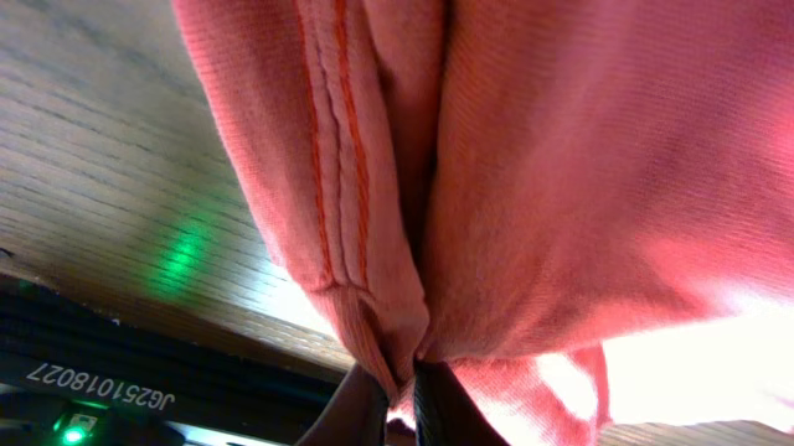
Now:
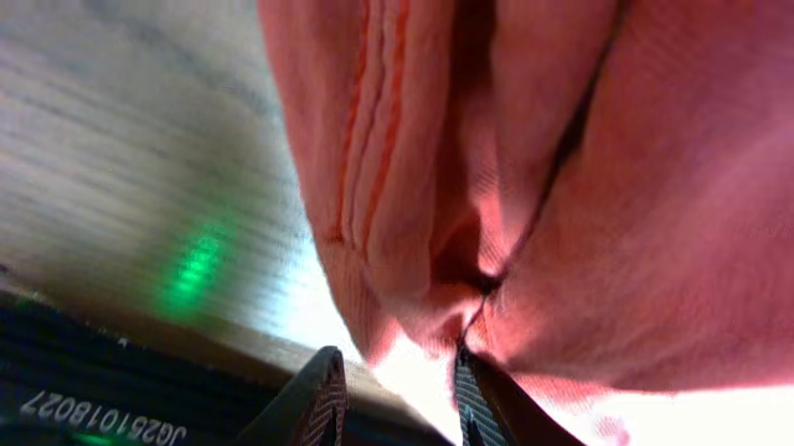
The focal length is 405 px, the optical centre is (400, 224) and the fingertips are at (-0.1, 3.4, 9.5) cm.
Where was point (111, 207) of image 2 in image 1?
[105, 196]
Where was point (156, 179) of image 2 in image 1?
[144, 171]
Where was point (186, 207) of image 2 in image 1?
[171, 195]
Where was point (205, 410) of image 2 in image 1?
[192, 381]
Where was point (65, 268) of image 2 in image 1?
[64, 252]
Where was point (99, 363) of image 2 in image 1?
[95, 340]
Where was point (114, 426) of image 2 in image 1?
[110, 393]
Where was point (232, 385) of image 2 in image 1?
[217, 361]
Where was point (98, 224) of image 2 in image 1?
[95, 211]
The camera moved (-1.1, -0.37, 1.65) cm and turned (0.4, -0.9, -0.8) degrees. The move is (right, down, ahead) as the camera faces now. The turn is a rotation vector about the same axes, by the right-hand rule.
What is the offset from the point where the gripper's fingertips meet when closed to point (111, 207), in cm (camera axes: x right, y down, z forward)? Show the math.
Same point in image 1: (105, 196)
Lens distortion: small
Without the rotation = (105, 196) rotated by (-0.4, 0.9, 0.8) degrees = (115, 195)
Disparity in y = 195 − 207 = -12 px
Pixels from centre = 195 − 224 = -29 px
Depth = (focal length × move down − pixels from centre × move ahead) ÷ disparity = (405 × (-0.37) − (-29) × 1.65) ÷ (-12) = (-149.85 − (-47.85)) ÷ (-12) = -102 ÷ (-12) = 8.5 cm
Right of the camera = (x − centre x) × depth ÷ focal length = (111 − 400) × 8.5 ÷ 405 = -6.1 cm
Down from the camera = (y − centre y) × depth ÷ focal length = (207 − 224) × 8.5 ÷ 405 = -0.4 cm
Offset = (right, down, depth) − fingertips = (-6.1, -0.4, 8.5) − (-0.1, 3.4, 9.5) = (-6.0, -3.8, -1.0) cm
Would the fingertips close on that exact spot? no
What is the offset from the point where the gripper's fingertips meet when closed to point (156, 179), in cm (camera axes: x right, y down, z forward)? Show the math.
Same point in image 1: (144, 171)
Lens distortion: small
Without the rotation = (144, 171) rotated by (-0.4, 0.9, 0.8) degrees = (154, 171)
Disparity in y = 171 − 179 = -8 px, too small to triangulate
Depth ≈ 7.6 cm
Right of the camera = (x − centre x) × depth ÷ focal length = (156 − 400) × 7.6 ÷ 405 = -4.6 cm
Down from the camera = (y − centre y) × depth ÷ focal length = (179 − 224) × 7.6 ÷ 405 = -0.8 cm
Offset = (right, down, depth) − fingertips = (-4.6, -0.8, 7.6) − (-0.1, 3.4, 9.5) = (-4.5, -4.2, -1.9) cm
Would the fingertips close on that exact spot? no
